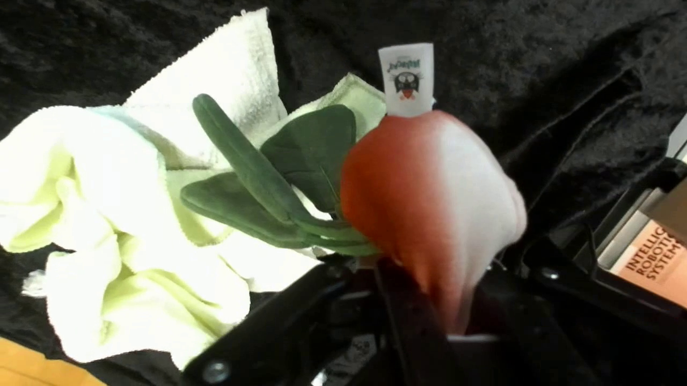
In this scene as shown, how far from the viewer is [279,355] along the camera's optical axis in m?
0.092

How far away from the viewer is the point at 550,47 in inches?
11.67

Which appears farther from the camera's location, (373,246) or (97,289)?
(97,289)

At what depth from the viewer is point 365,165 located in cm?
13.5

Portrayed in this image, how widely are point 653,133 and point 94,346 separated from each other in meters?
0.459

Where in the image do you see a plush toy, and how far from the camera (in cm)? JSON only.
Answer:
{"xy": [392, 183], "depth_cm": 12.8}

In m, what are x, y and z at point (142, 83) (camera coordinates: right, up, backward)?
(-0.151, 0.083, -0.294)

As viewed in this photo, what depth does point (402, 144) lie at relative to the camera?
129 millimetres

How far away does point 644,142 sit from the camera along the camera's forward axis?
32.4 centimetres

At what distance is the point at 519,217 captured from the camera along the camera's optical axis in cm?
12.9

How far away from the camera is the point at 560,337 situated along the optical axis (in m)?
0.087

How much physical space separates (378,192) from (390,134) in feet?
0.065

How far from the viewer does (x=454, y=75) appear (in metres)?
0.301

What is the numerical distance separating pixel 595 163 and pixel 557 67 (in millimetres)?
87

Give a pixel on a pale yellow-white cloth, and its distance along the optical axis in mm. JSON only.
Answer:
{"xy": [80, 161], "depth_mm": 228}

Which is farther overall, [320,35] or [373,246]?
[320,35]

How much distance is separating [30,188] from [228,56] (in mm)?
140

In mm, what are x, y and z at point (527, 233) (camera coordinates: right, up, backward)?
(146, -31, -317)

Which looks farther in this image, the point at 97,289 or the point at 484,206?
the point at 97,289
